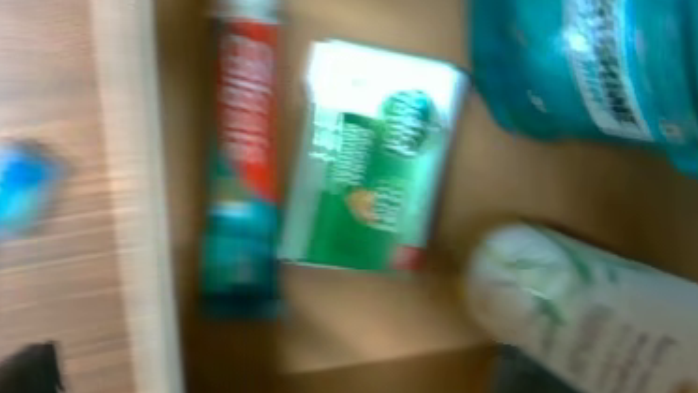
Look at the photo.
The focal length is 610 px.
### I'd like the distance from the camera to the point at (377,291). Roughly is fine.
Approximately 11 in

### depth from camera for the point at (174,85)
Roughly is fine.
Approximately 9 in

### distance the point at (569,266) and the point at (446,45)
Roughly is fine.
Approximately 4 in

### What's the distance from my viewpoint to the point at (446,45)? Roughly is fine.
Approximately 11 in

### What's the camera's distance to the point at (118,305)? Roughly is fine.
Approximately 10 in

